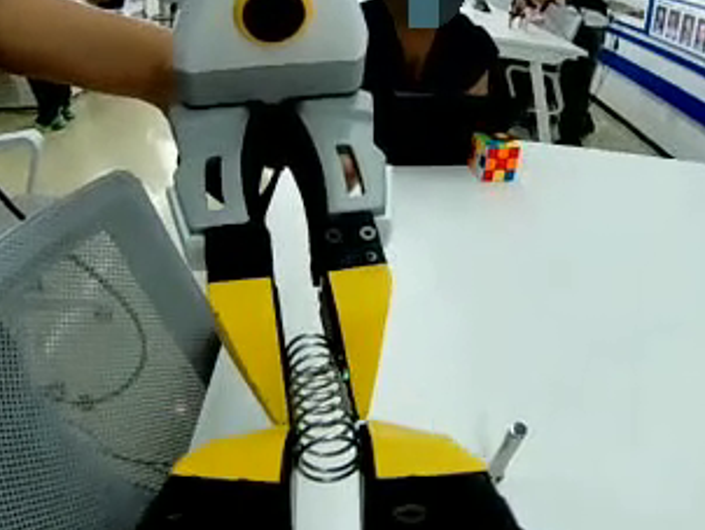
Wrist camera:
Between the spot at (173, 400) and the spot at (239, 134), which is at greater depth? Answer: the spot at (173, 400)
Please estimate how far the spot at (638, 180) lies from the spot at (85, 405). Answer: about 85.5 cm
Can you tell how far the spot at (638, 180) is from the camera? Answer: about 75.3 cm
